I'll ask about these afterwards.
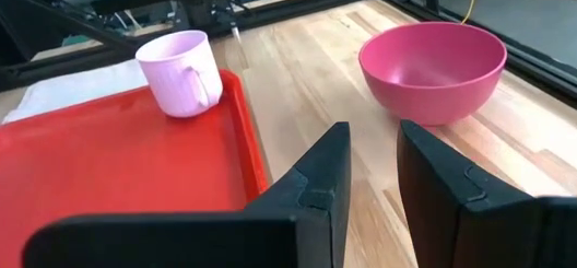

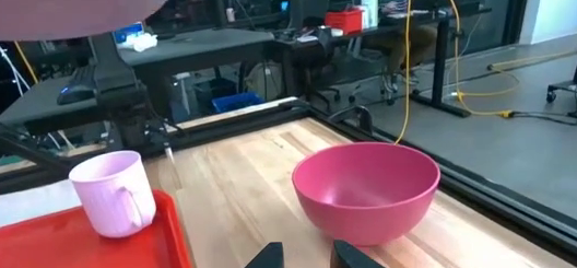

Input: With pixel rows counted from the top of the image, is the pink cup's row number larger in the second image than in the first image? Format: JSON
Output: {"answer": "yes"}
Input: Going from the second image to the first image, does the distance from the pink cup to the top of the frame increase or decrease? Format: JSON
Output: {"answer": "decrease"}
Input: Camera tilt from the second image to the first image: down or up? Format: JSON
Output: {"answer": "down"}
